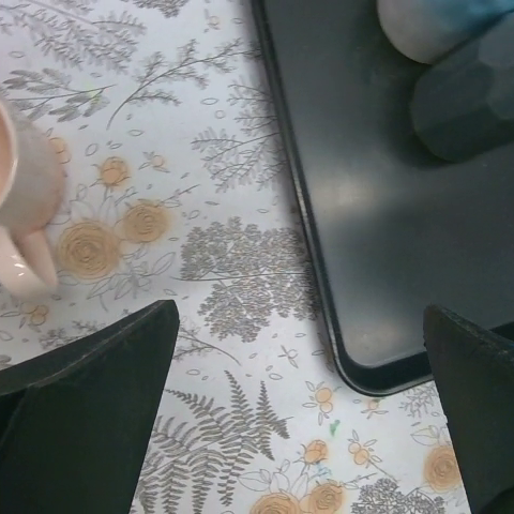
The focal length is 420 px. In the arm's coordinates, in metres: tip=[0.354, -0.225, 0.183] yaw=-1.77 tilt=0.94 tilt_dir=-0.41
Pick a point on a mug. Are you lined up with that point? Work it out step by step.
Mug: pixel (15, 170)
Going straight down, the gripper lands at: (238, 292)
Error right in the image ≈ -0.115 m
Error up in the image ≈ 0.059 m
Image right, in the arm's axes = (cos(yaw), sin(yaw)) = (cos(-1.77), sin(-1.77)) = (-0.198, -0.980)
Image up, in the arm's axes = (-sin(yaw), cos(yaw)) = (0.980, -0.198)
Move = error right × image right + error up × image up = -0.115 × (-0.198, -0.980) + 0.059 × (0.980, -0.198) = (0.081, 0.101) m
New position = tip + move = (0.354, -0.225) + (0.081, 0.101) = (0.435, -0.124) m
Length of the move = √(0.081² + 0.101²) = 0.129 m
Lined up (within 0.02 m)? 0.129 ≥ 0.02, so no
